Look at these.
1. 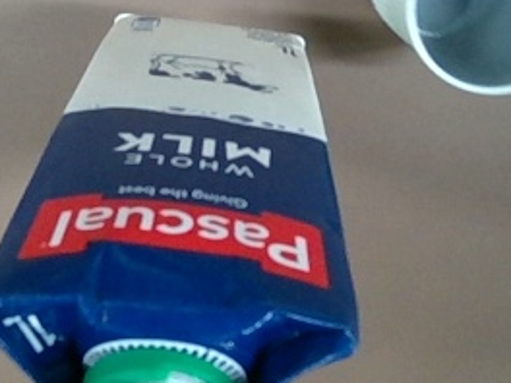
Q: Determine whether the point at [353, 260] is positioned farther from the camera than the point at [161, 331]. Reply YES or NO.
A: YES
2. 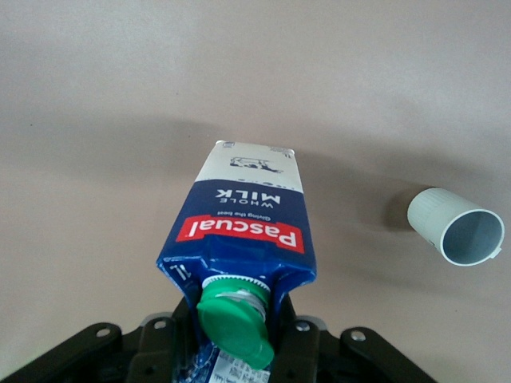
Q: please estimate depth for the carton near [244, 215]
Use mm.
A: 149 millimeters
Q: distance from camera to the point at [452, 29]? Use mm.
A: 399 millimeters
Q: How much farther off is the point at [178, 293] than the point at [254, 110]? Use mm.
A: 96 millimeters
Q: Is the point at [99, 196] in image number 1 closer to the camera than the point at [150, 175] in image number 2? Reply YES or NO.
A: YES
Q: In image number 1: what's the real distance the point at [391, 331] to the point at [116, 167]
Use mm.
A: 373 millimeters
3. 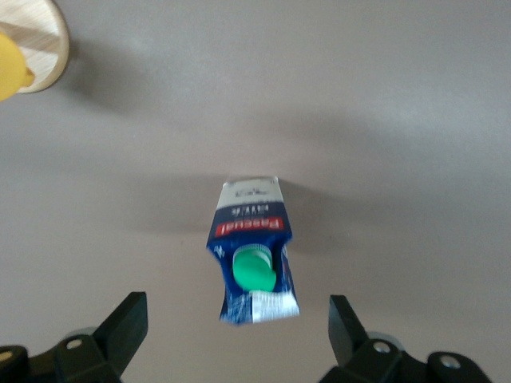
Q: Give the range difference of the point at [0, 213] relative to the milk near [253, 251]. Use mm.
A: 193 millimeters
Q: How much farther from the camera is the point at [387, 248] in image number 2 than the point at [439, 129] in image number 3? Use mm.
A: 95 millimeters
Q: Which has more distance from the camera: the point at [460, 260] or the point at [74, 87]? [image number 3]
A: The point at [460, 260]
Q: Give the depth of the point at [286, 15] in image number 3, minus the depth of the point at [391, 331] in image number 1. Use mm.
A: -134 millimeters
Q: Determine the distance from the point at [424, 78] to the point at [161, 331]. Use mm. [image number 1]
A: 339 millimeters
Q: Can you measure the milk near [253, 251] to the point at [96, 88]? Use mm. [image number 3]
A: 303 millimeters
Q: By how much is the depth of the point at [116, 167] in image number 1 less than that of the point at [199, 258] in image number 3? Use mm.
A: 296 millimeters
